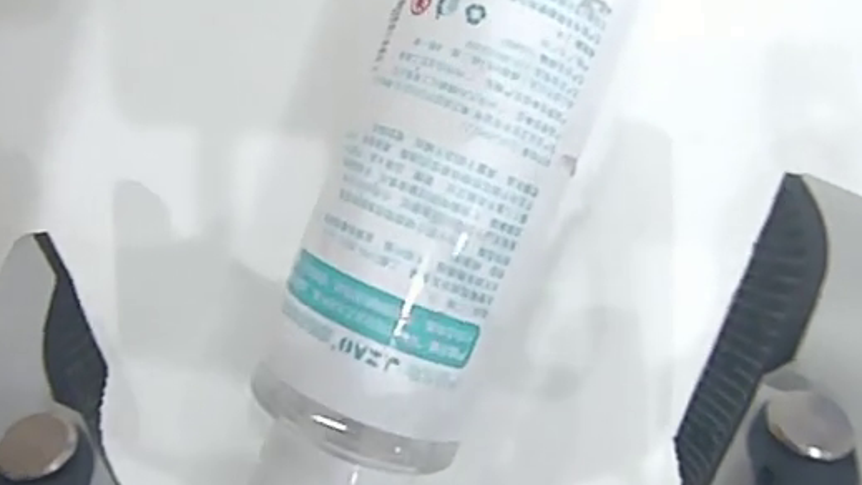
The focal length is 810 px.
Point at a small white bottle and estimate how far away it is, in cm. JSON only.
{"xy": [432, 225], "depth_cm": 13.1}
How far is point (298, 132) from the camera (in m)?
0.167
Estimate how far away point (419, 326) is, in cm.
13.2
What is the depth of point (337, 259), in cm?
13.5
